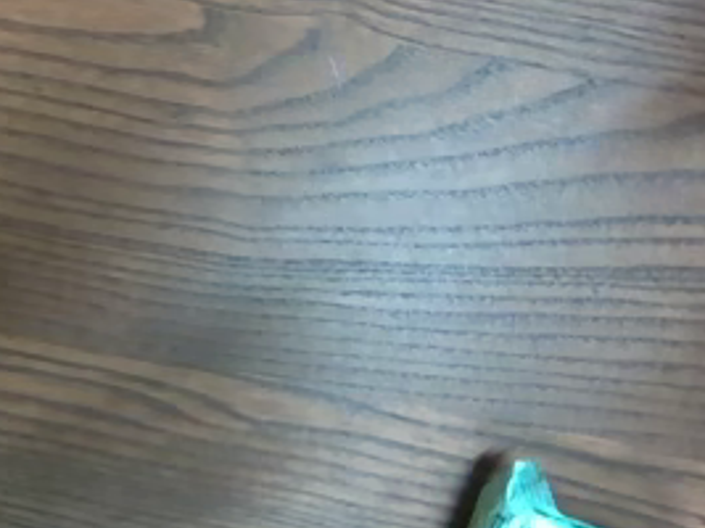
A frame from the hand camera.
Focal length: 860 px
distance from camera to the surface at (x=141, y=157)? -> 11.2 in
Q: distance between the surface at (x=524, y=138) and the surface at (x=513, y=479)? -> 4.4 in
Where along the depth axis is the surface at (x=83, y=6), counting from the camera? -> 11.0 in
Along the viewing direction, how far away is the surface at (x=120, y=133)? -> 11.1 in
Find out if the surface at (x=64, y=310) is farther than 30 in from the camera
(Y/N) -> N
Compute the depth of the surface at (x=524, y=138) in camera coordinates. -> 12.1 in
